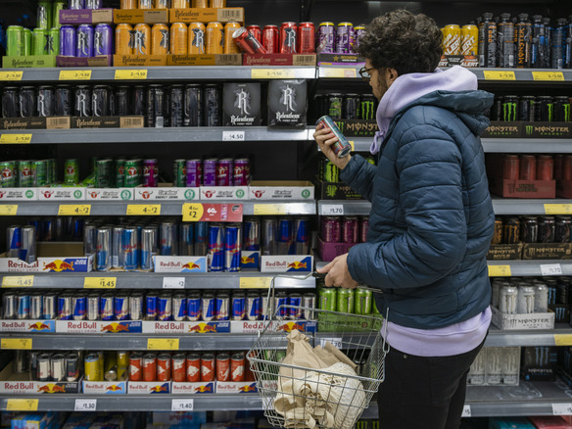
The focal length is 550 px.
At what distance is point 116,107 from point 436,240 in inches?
71.3

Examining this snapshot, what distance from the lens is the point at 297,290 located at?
110 inches

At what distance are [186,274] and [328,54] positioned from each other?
1258 mm

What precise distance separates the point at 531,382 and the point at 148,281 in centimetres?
212

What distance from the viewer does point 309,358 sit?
65.8 inches

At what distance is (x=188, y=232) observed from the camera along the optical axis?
2.70 metres

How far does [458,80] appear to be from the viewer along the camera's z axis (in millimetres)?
1700

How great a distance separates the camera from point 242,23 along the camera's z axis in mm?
2693

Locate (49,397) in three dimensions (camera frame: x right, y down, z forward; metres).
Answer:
(-1.17, 0.91, 2.64)

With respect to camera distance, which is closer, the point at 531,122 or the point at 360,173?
the point at 360,173

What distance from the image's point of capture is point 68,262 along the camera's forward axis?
2.65m

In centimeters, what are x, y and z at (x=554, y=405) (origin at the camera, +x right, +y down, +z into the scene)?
(134, 96, 282)

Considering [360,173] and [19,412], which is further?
[19,412]

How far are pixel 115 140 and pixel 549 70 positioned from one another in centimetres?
213

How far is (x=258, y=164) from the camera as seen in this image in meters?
3.25

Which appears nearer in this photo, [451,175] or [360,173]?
[451,175]

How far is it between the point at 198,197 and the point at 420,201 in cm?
140

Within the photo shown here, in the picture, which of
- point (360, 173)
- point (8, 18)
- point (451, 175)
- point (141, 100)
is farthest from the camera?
point (8, 18)

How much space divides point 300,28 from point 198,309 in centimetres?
147

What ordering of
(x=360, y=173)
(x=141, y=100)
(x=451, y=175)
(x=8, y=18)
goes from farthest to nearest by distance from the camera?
(x=8, y=18) > (x=141, y=100) > (x=360, y=173) > (x=451, y=175)

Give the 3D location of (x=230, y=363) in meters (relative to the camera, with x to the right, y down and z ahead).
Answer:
(-0.28, 0.75, 2.73)

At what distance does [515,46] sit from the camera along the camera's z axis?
9.11 ft

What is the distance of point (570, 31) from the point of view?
9.23ft
